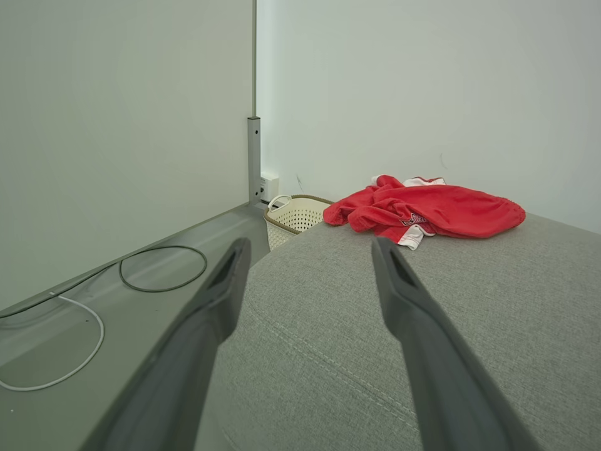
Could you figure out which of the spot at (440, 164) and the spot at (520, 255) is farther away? spot at (440, 164)
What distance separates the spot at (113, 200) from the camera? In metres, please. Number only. 0.687
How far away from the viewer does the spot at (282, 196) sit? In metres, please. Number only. 1.032
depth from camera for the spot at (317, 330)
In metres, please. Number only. 0.282
